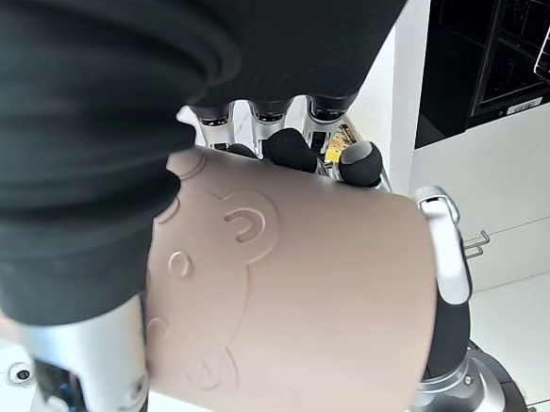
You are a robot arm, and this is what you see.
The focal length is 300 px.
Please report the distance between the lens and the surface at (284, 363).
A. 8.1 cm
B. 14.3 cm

A

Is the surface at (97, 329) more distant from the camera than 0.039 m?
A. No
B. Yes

B

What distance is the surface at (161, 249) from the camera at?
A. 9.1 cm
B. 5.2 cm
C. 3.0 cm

A

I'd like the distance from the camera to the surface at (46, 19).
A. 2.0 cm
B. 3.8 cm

B

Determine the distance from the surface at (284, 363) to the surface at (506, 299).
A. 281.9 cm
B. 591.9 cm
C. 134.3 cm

C

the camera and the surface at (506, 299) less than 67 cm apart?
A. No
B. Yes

A

